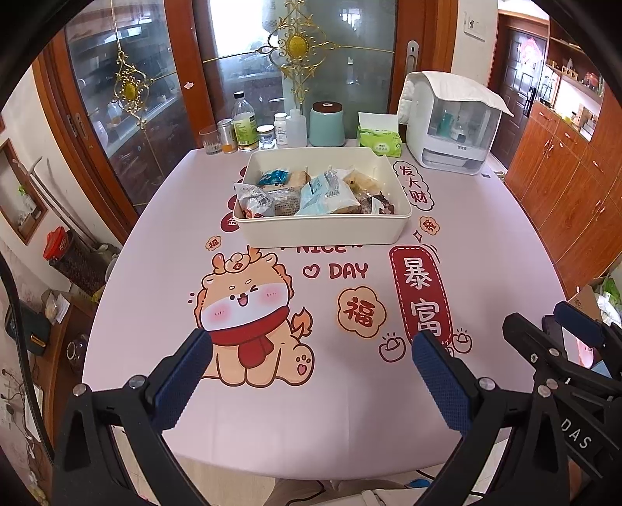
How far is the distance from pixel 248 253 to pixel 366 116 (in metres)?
0.541

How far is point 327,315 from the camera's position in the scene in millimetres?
375

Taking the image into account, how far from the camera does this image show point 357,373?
0.320 meters

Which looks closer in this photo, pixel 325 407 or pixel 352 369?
pixel 325 407

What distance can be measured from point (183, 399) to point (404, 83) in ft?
2.605

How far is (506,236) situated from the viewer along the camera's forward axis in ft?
1.517

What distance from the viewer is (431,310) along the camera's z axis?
0.369m

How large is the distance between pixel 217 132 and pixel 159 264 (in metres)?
0.466

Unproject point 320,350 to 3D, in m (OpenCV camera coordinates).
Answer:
(0.017, 0.130, 0.343)

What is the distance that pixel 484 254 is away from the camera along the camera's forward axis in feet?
1.422

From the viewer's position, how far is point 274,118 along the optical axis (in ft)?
2.097

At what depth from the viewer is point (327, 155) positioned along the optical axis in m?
0.534

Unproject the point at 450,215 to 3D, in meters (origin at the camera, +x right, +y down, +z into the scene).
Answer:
(0.343, -0.117, 0.502)

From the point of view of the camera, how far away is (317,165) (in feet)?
1.822

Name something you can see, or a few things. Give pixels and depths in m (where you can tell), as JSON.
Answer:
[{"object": "cream plastic bin", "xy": [323, 227], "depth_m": 0.405}, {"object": "teal canister", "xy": [327, 125], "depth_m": 0.609}, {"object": "white covered rack", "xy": [452, 125], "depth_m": 0.496}, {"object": "glass", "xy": [210, 141]}, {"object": "printed tablecloth", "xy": [241, 307], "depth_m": 0.387}, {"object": "green tissue box", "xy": [379, 137], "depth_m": 0.612}]

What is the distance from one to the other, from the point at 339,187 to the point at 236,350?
0.310m

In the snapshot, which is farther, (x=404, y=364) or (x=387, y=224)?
(x=387, y=224)

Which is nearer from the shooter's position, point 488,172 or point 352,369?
point 352,369
